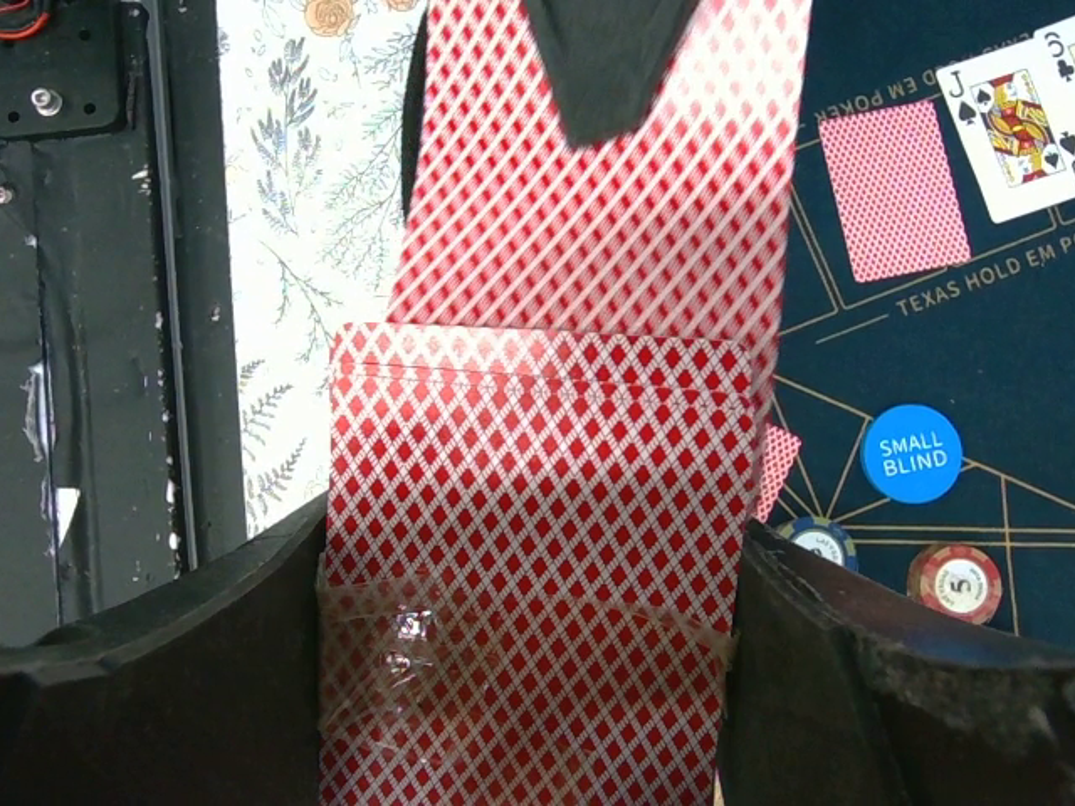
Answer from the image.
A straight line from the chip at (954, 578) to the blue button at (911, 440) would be 7 cm long.
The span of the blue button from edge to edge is 5 cm.
